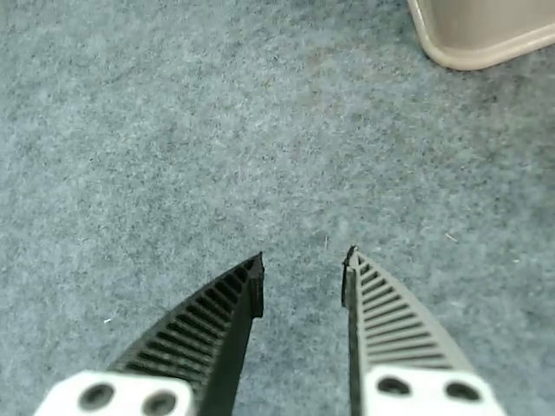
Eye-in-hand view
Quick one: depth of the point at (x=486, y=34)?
About 0.127 meters
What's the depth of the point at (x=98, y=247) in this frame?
About 0.180 meters
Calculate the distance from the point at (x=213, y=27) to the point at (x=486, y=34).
About 0.113 meters
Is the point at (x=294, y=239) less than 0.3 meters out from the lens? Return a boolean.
True
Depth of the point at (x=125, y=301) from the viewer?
About 0.169 meters
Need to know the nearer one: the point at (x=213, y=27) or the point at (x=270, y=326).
The point at (x=270, y=326)
